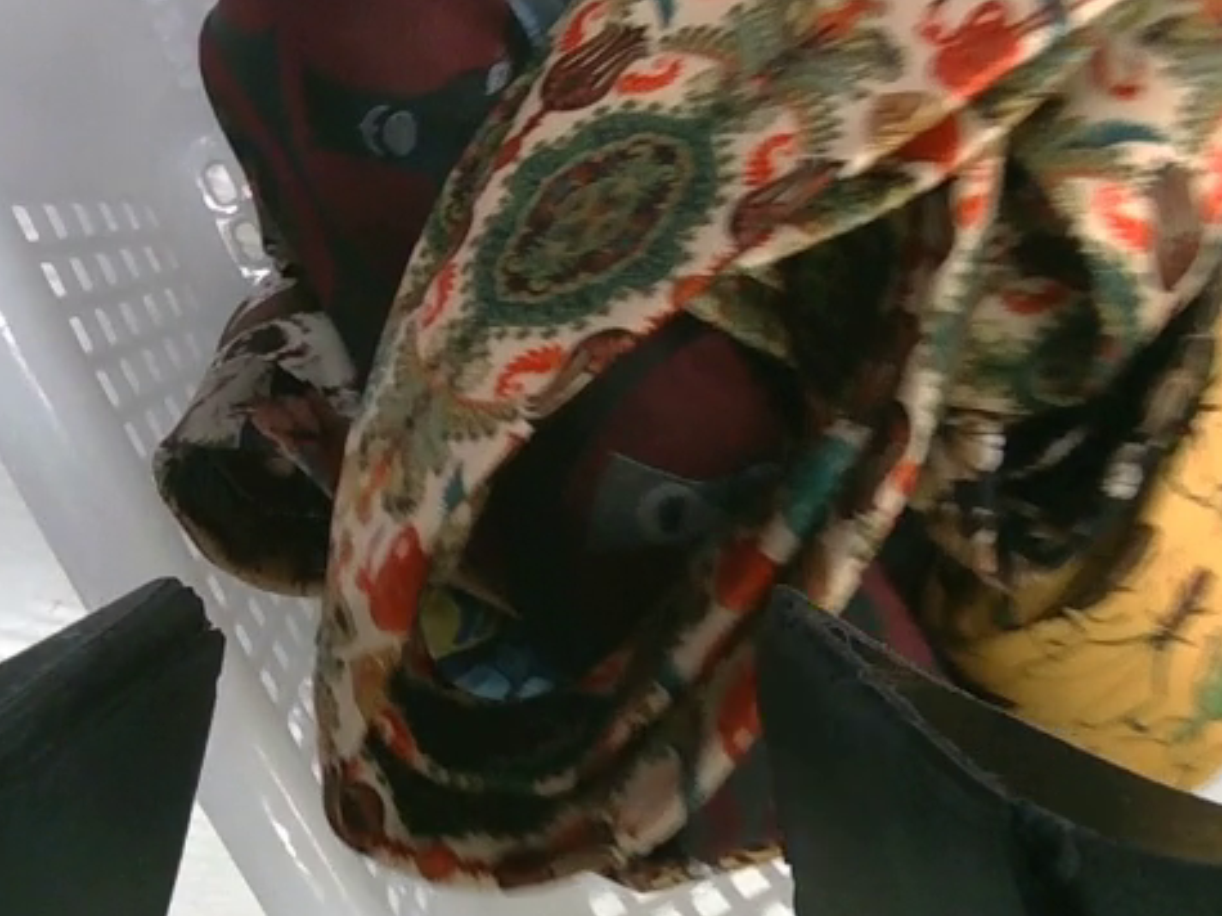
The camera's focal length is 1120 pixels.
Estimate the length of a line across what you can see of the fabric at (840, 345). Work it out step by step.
Physical size ≈ 12.4 cm
Opposite edges: (457, 172), (1141, 482)
Apparent size = sqrt((1141 - 457)^2 + (482 - 172)^2) = 751 px
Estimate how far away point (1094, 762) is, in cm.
8.8
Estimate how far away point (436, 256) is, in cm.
16.7
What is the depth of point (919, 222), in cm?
16.3
